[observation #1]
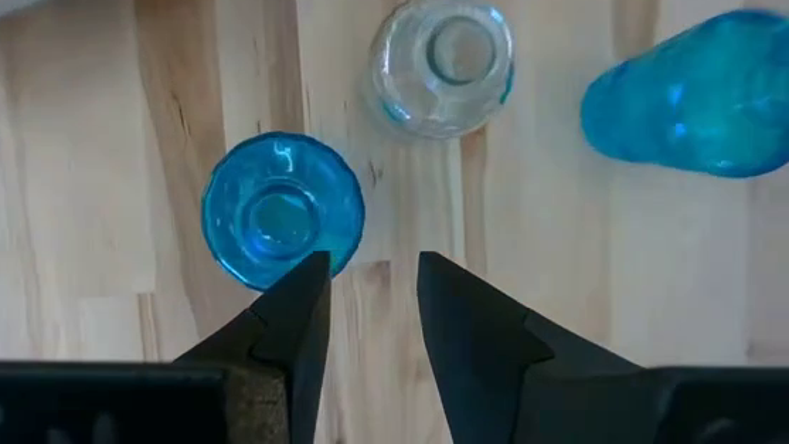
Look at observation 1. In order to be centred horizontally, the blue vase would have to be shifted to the left.
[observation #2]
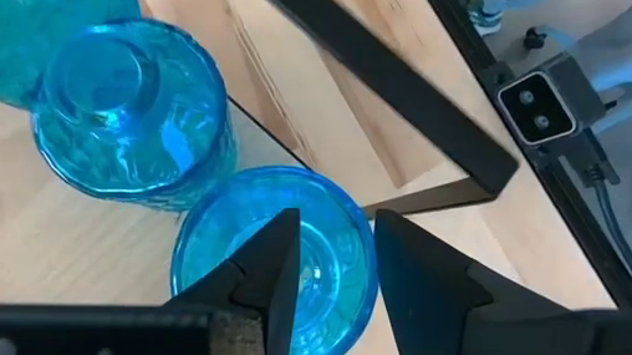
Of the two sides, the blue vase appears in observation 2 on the left.
